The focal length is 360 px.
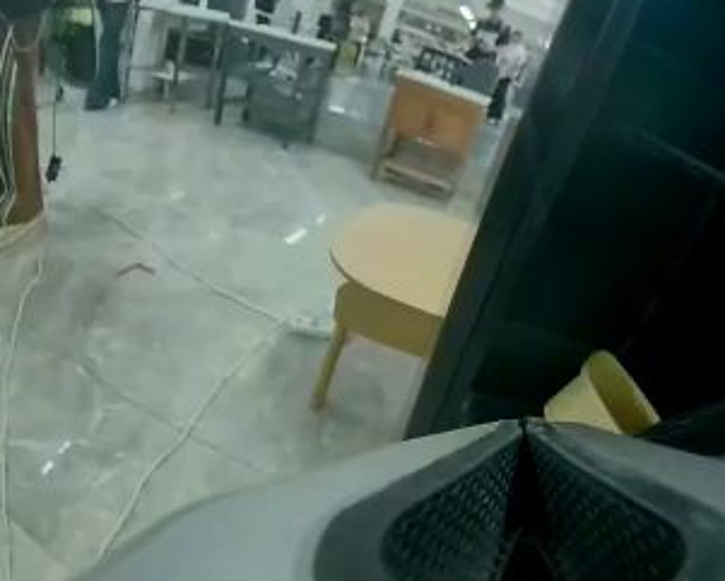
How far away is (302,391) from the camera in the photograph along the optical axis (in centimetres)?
106.6

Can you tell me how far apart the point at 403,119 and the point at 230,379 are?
1803 mm

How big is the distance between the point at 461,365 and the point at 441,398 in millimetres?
37

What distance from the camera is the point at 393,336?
0.75 meters

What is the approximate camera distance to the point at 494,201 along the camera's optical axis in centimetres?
18.6

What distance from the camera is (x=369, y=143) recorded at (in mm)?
2578

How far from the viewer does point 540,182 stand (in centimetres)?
16.8

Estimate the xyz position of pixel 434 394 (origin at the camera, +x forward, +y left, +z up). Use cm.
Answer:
(26.9, -5.0, -7.8)

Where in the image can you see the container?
(600,398)

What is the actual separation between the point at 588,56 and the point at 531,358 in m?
0.43

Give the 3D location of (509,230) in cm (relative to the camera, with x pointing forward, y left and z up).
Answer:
(18.8, -8.0, 3.3)

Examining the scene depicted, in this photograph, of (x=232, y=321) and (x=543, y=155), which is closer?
(x=543, y=155)

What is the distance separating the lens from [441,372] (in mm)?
257

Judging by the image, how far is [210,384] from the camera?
103.2cm

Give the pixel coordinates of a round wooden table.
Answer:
(405,263)

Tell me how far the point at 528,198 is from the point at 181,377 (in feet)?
3.52

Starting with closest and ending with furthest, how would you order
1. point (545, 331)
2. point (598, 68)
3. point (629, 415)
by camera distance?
point (598, 68) → point (629, 415) → point (545, 331)

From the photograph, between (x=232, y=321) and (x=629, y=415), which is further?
(x=232, y=321)

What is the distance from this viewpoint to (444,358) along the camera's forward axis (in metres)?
0.25
